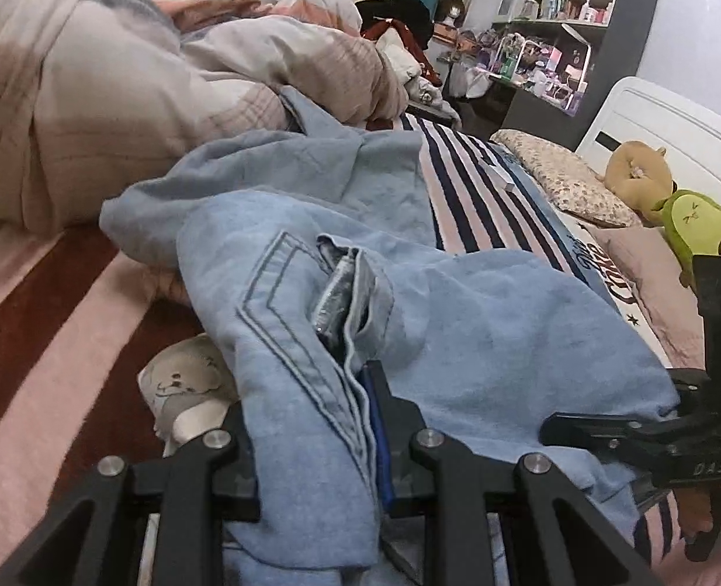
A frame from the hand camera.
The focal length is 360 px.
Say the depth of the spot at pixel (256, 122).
38.5 cm.
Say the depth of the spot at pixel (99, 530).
4.1 cm.
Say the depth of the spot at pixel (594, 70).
113.1 cm.
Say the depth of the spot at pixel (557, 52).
156.0 cm.
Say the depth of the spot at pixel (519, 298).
17.7 cm.
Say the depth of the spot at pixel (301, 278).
11.5 cm.
